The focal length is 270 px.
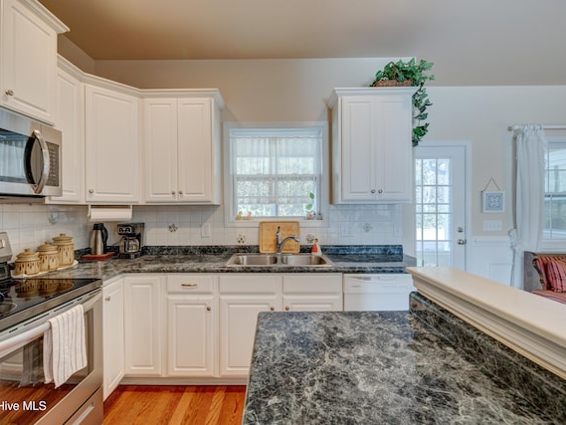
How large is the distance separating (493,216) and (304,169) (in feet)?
7.74

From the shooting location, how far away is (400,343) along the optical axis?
0.91 m

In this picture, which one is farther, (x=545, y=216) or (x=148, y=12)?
(x=545, y=216)

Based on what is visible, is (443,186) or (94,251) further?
(443,186)

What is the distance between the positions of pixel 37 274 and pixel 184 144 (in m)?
1.40

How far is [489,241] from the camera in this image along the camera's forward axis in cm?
324

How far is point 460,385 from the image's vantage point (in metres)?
0.70

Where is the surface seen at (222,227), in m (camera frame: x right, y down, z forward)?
(-0.62, 0.15, 2.72)

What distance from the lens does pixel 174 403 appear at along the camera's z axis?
6.41ft

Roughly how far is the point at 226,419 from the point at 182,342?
618mm

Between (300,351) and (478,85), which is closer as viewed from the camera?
(300,351)

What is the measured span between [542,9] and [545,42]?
0.57m

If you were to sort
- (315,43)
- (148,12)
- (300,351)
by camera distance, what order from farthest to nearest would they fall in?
(315,43)
(148,12)
(300,351)

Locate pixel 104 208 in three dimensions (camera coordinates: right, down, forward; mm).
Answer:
(-1497, -34, 2216)

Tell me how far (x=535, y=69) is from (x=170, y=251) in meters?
4.28

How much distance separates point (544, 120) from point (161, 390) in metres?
4.94

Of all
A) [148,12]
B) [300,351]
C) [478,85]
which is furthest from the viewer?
[478,85]

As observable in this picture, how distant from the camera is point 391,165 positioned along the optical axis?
7.90 feet

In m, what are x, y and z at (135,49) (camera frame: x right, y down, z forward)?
(-1.39, -1.54, 2.50)

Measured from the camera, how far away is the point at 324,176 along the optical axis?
9.07ft

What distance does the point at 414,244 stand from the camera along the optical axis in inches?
112

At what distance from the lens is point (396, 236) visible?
2.76m

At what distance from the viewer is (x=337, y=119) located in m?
2.46
